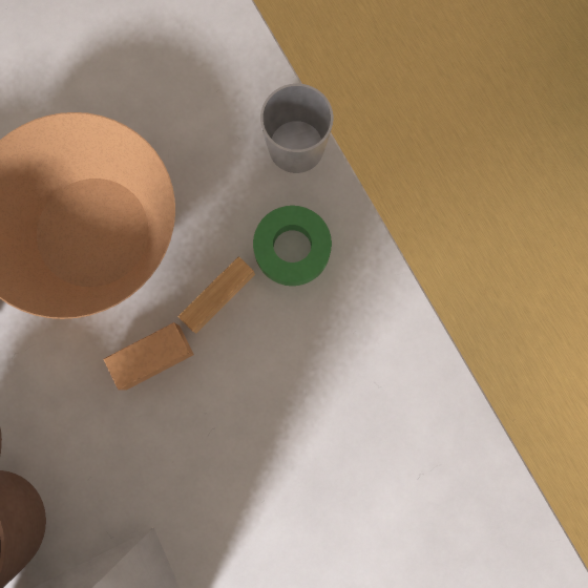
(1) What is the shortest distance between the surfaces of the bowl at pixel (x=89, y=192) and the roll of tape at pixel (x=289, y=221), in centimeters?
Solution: 7.0
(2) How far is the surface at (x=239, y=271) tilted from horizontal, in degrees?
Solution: 0
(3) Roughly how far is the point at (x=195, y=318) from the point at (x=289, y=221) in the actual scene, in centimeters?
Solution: 11.1
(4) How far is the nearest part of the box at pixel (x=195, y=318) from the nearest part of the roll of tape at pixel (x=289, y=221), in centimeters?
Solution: 0.7
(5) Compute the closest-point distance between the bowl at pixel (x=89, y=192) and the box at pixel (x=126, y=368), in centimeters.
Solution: 3.9
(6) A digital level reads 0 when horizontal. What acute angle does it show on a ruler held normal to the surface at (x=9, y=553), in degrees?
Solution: 2
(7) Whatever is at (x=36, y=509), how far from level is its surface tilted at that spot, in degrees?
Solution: 84
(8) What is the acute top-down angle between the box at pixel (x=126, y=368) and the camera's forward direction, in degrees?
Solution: 61
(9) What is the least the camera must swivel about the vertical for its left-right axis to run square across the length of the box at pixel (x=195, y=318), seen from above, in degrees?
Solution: 43
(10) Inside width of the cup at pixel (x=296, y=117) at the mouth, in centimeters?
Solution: 5.3
